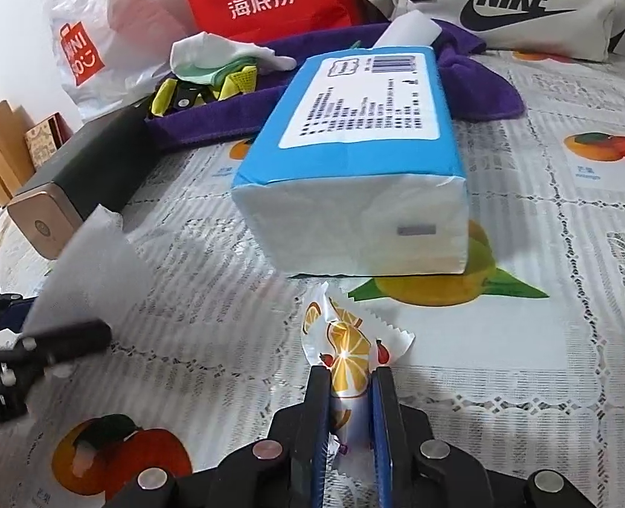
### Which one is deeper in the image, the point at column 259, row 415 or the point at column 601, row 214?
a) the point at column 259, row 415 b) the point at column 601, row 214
b

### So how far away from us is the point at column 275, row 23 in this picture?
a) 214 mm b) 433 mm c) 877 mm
b

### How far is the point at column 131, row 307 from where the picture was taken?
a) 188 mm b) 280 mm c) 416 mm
a

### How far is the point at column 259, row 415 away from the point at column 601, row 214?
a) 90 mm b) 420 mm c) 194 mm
c

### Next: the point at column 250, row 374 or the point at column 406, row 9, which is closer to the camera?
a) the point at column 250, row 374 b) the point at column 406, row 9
a

